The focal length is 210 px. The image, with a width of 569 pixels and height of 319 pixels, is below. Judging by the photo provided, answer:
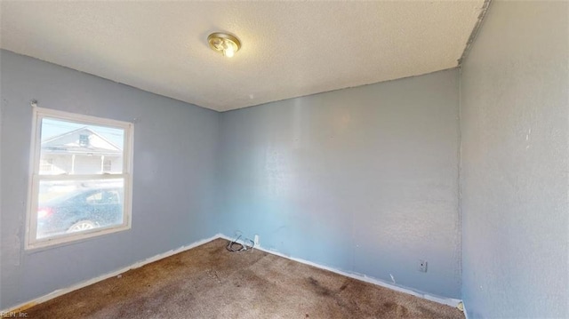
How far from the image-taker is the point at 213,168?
3.75 m

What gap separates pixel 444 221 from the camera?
6.64 ft

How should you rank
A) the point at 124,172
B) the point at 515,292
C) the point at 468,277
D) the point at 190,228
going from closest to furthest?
the point at 515,292 < the point at 468,277 < the point at 124,172 < the point at 190,228

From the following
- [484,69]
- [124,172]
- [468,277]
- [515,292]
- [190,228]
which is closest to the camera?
[515,292]

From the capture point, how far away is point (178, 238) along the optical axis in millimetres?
3166

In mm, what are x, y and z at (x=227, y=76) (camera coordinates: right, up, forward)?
(-633, 913, 2340)

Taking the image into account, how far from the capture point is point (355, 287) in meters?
2.29

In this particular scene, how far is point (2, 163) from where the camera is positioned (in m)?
1.80

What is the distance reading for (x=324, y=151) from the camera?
272 centimetres

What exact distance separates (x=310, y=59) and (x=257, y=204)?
2.25m

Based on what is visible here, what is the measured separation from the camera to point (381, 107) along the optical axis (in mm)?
2363

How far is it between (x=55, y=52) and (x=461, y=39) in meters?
3.35

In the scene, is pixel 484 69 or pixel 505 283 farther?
pixel 484 69

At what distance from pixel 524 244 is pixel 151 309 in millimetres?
2666

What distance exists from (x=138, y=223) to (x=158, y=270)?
0.64 metres

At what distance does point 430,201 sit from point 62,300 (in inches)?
144

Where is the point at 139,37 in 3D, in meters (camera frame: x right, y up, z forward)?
(-1.11, 0.93, 1.62)

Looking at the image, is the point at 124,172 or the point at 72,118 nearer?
the point at 72,118

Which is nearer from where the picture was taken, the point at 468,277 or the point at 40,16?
the point at 40,16

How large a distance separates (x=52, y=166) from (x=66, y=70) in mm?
968

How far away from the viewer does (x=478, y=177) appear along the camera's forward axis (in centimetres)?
148

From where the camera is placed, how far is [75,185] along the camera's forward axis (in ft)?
7.27

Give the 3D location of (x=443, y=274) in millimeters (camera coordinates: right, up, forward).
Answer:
(1519, -1098, 2029)
